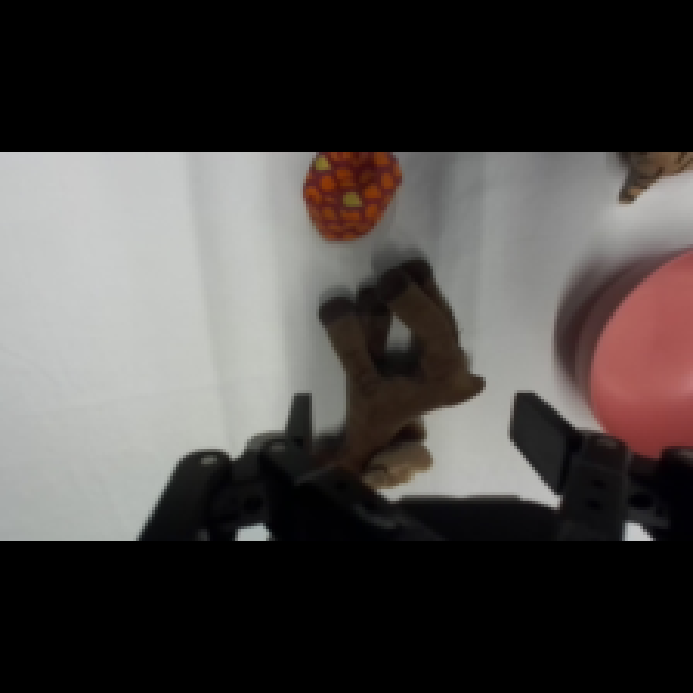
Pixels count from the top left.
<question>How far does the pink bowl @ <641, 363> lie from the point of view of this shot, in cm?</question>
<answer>The pink bowl @ <641, 363> sits about 32.7cm away.</answer>
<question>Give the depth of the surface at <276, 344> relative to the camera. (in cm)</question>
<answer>I'd say 34.5cm.</answer>
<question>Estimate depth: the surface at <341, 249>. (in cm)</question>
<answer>About 31.7cm.</answer>
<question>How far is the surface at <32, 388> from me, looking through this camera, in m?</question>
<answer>I'd estimate 0.373m.</answer>
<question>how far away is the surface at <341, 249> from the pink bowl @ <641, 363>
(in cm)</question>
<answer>Straight line: 28.0cm.</answer>
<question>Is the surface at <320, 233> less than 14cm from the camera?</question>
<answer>No</answer>
